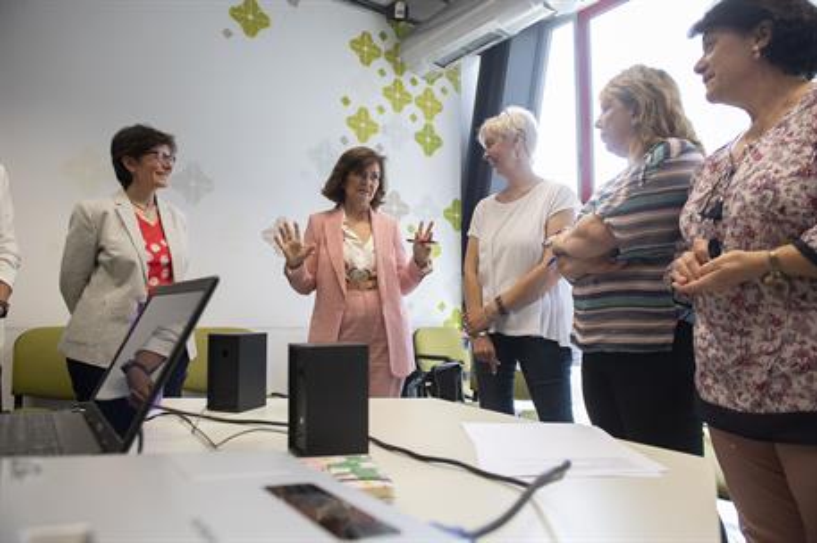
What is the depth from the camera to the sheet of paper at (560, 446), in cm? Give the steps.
Edge pixels: (479, 464), (662, 465)
Physical span parallel to the image plane ≈ 27.7 cm
Span in pixels = √((662 − 479)² + (465 − 464)²) = 183 px
Focal length ≈ 620 px
Depth = focal length × physical span / span in pixels = 620 × 27.7 / 183 = 93.8 cm
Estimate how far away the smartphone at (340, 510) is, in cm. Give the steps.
Edge pixels: (265, 486), (399, 532)
Physical span parallel to the image plane ≈ 10.6 cm
Span in pixels = √((399 − 265)² + (532 − 486)²) = 142 px
Depth = focal length × physical span / span in pixels = 620 × 10.6 / 142 = 46.3 cm
